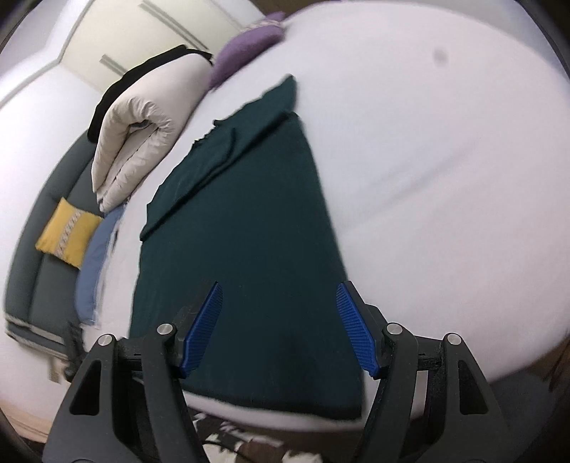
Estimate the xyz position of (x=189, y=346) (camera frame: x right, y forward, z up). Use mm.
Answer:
(-34, 68, -44)

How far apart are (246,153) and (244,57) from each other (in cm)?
74.0

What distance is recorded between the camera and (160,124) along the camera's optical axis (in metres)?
0.751

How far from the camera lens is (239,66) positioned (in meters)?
0.772

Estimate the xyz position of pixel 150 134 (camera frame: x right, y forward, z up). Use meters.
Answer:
(-0.615, 0.832, 0.448)

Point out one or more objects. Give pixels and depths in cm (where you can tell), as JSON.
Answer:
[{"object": "rolled beige duvet", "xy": [143, 125], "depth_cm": 80.2}, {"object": "yellow cushion", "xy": [68, 233]}, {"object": "purple pillow", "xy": [249, 50], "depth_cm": 69.7}, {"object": "blue blanket", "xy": [94, 264]}]

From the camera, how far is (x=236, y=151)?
1.154 feet

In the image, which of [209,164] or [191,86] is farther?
[191,86]

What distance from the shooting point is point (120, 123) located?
71.5cm

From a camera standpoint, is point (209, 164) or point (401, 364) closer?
point (401, 364)

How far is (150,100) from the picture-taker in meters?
0.663

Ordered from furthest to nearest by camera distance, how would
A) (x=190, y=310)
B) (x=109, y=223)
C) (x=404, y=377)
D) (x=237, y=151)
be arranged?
1. (x=109, y=223)
2. (x=237, y=151)
3. (x=190, y=310)
4. (x=404, y=377)

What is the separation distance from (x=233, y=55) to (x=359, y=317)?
105.6 centimetres

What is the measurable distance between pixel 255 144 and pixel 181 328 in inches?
12.21

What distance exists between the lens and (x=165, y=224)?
433 mm

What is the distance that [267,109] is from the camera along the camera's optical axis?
0.356 meters

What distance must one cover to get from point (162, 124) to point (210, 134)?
446 mm

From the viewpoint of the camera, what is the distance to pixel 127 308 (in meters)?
0.450
